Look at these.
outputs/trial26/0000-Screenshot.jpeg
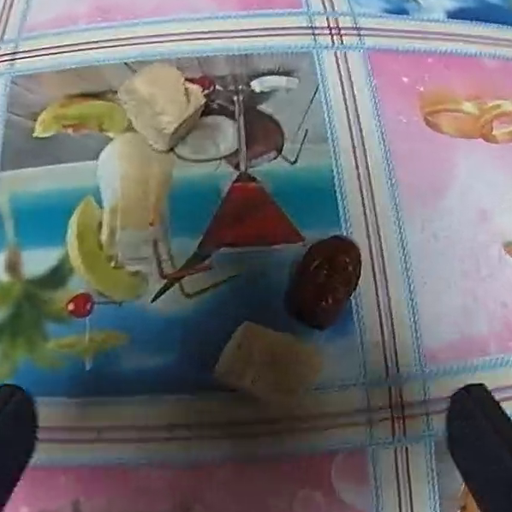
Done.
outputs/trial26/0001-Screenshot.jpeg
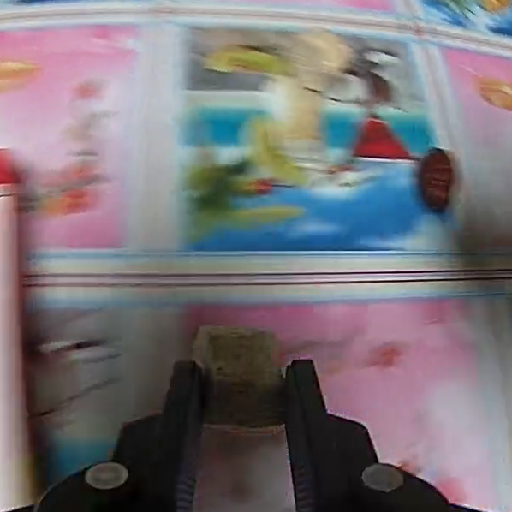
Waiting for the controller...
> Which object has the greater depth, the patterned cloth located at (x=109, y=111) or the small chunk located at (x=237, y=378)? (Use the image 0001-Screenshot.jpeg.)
the patterned cloth
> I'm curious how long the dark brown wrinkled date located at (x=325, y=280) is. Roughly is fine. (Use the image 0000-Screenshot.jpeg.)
roughly 1 inch
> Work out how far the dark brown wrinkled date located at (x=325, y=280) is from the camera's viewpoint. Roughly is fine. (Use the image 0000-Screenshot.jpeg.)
roughly 6 inches
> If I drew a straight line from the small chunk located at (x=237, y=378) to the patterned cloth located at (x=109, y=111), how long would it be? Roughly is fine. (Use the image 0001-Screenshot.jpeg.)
roughly 6 inches
